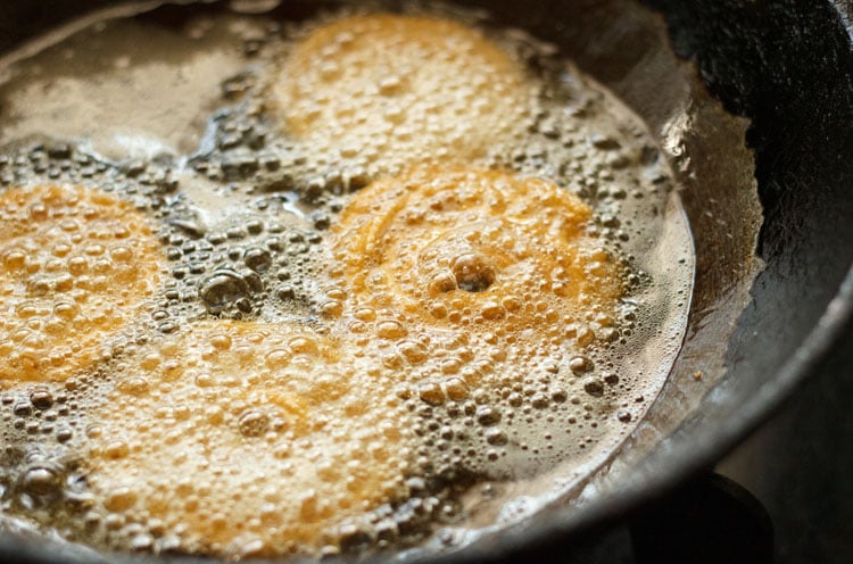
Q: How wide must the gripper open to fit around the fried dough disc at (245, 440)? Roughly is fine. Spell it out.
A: Three inches.
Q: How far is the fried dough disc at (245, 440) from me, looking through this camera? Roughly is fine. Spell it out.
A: Sixteen inches.
